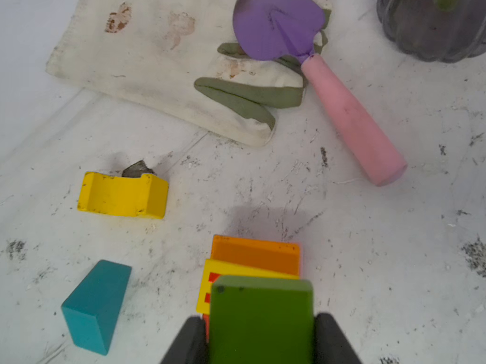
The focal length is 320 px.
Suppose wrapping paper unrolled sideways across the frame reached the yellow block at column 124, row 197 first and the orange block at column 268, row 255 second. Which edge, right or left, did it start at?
left

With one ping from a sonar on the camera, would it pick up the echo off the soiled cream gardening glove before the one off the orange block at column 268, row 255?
no

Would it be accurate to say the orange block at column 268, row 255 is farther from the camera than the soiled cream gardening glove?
no

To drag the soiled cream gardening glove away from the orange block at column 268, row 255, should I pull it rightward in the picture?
no

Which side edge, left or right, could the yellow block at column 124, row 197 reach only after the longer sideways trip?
right

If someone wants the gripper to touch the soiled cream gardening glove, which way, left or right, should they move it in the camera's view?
left

